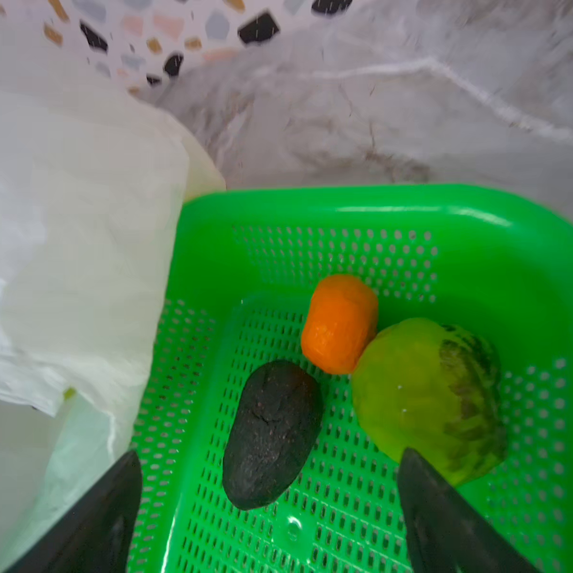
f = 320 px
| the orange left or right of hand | right |
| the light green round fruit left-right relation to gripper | right |
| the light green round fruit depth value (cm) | 14.4 |
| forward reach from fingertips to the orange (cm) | 10.4 |
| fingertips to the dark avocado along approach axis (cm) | 7.4 |
